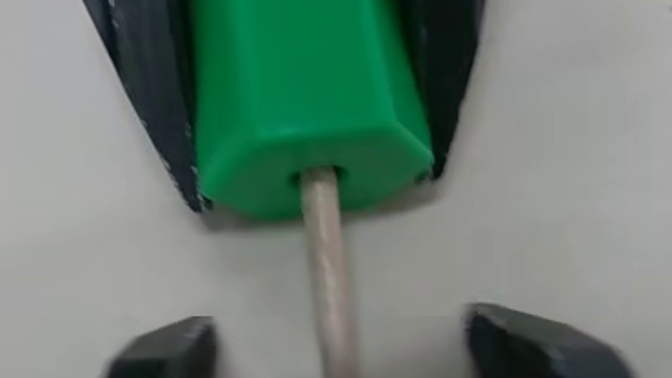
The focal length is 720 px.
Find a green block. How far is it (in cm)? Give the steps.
Pixel: (304, 69)
Edges: (196, 82), (405, 56)
Apparent size = √((405 - 196)² + (82 - 56)²) = 211 px
Real size ≈ 2.8 cm
Depth = focal length × real size / apparent size = 720 × 2.8 / 211 = 9.6 cm
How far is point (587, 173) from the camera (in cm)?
10.8
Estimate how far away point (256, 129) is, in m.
0.087
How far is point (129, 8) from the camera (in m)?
0.095
